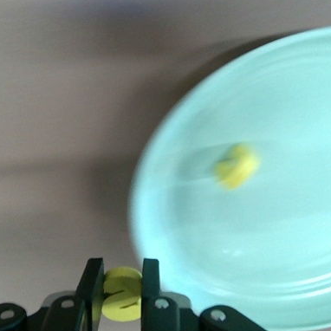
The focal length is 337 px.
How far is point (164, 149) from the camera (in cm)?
18.4
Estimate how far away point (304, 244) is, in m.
0.222
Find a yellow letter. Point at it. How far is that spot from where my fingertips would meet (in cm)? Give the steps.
Where the fingertips would meet: at (124, 280), depth ≈ 16.4 cm
Yellow letter: at (121, 296), depth ≈ 14.4 cm
Forward = object depth - fingertip depth = 14.4 - 16.4 = -2.0 cm
Right of the fingertips ≈ 0.0 cm
Down from the fingertips ≈ -0.1 cm
Total distance = √(forward² + right² + down²) = √((-2.0)² + 0.0² + (-0.1)²) = 2.0 cm
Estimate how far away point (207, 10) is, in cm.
16.4
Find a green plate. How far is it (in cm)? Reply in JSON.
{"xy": [318, 235], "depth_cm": 21.9}
